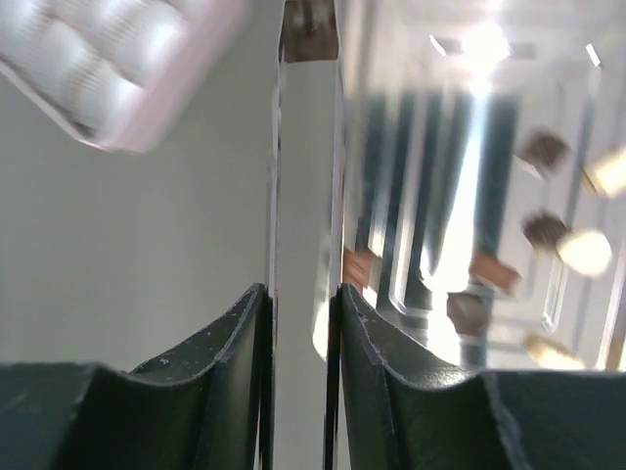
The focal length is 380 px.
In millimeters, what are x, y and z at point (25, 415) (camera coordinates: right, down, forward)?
(-23, 14, 31)

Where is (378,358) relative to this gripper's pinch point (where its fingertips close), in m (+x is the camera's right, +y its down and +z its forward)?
(0.017, 0.005, -0.071)

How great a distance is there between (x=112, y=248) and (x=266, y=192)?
0.16 m

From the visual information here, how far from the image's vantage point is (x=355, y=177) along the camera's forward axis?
324 mm

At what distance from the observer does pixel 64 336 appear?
38.2 centimetres

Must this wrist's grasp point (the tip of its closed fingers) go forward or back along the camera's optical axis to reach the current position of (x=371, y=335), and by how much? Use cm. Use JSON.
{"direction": "back", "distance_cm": 5.6}

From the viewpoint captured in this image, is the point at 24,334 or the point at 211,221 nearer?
the point at 211,221

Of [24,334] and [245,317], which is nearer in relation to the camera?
[245,317]

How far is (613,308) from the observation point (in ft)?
1.01

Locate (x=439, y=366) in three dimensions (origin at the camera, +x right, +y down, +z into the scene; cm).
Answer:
(2.4, 2.5, 7.3)

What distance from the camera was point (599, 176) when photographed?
28.7 cm

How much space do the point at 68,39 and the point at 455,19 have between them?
0.32 m

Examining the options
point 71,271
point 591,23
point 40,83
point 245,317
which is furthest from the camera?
point 71,271

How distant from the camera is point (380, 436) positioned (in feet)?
0.19

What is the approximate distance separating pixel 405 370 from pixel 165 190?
0.33 metres

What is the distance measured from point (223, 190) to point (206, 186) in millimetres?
16

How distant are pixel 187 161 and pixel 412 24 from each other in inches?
8.72

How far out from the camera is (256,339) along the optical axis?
93 millimetres

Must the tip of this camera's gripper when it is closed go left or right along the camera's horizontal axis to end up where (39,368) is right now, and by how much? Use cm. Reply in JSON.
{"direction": "left", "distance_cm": 2.0}

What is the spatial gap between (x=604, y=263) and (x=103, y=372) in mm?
371

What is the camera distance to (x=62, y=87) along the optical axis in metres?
0.32

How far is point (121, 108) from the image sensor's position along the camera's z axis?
0.31 m

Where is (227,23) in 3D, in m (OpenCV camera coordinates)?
(-0.070, -0.176, 0.313)

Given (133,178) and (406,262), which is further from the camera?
(133,178)

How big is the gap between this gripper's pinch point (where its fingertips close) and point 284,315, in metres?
0.21

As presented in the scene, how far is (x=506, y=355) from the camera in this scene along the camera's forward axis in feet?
1.07

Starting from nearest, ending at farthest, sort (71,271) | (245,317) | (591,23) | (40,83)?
(245,317), (591,23), (40,83), (71,271)
